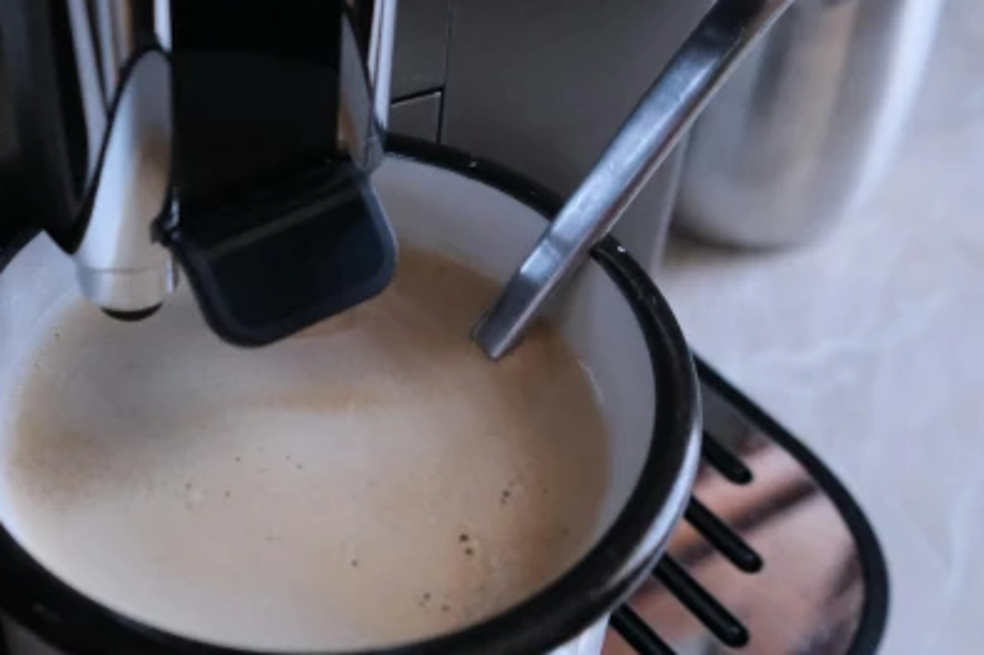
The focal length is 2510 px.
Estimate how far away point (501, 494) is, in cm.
33.2
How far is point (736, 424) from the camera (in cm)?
44.0
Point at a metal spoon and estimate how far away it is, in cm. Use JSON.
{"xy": [673, 103], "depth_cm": 33.3}
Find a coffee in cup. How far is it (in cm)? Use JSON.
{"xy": [307, 469], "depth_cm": 33.2}
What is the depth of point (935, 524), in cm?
46.3
